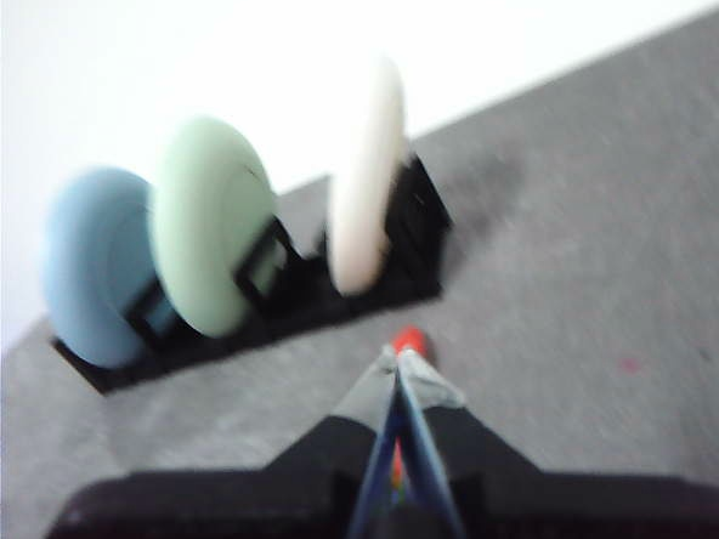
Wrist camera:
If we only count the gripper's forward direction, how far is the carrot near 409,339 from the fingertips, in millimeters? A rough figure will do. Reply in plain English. Along where the gripper points, the separation between its tips and the carrot near 409,339 is 238 millimetres.
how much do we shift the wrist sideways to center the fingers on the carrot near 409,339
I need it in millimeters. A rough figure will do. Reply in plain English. Taken left-right from the claw, the carrot near 409,339 is located 9 millimetres right.
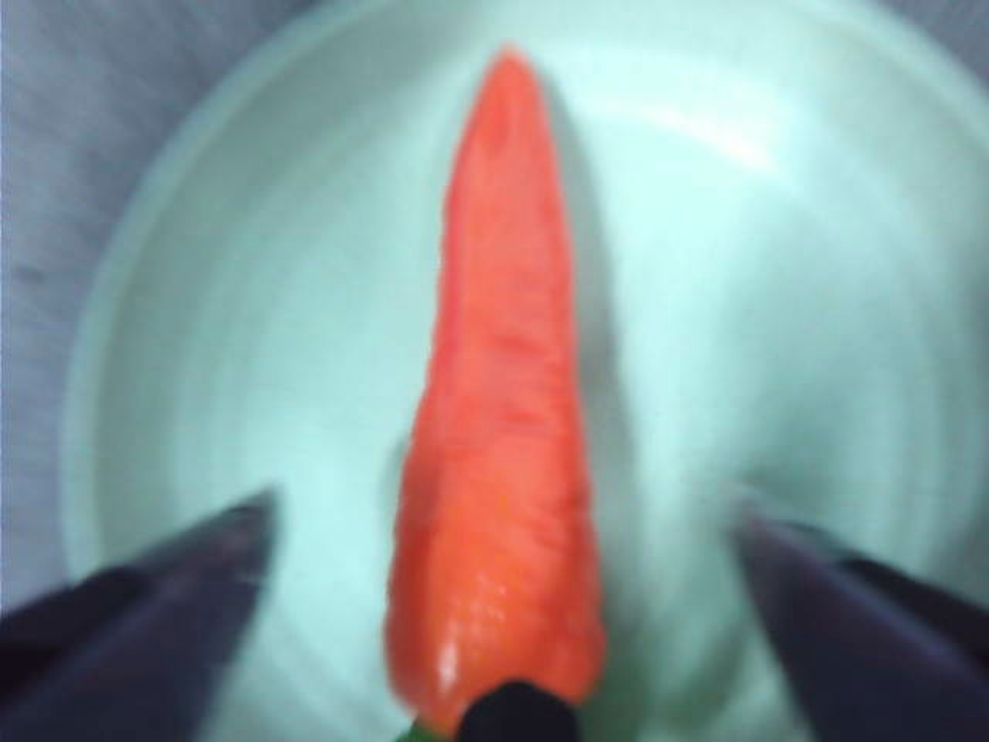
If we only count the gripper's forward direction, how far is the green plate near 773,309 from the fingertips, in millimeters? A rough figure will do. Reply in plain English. Along where the gripper points, the separation between its tips and the green plate near 773,309 is 30 millimetres.
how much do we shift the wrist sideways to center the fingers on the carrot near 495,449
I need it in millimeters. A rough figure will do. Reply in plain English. Taken left-right from the claw, the carrot near 495,449 is located 2 millimetres left.
